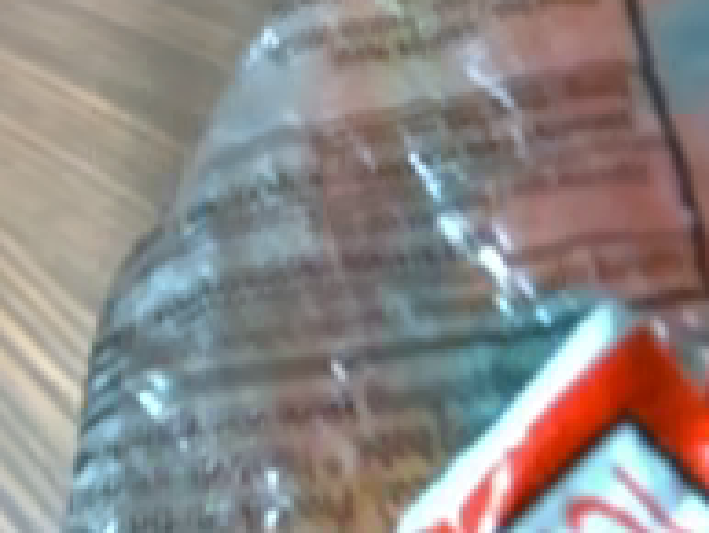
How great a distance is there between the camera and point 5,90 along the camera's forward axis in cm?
25.0

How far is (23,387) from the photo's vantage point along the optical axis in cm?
24.5

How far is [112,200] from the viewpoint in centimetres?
22.2

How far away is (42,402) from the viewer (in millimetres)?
240
